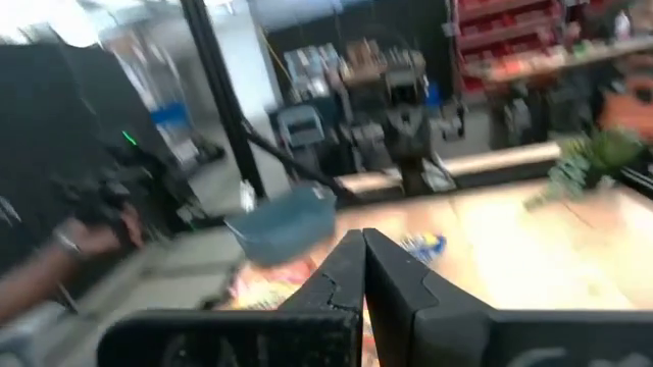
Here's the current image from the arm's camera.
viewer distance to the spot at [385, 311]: 7.7 cm
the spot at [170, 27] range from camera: 344.6 cm
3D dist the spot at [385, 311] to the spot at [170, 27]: 412.8 cm
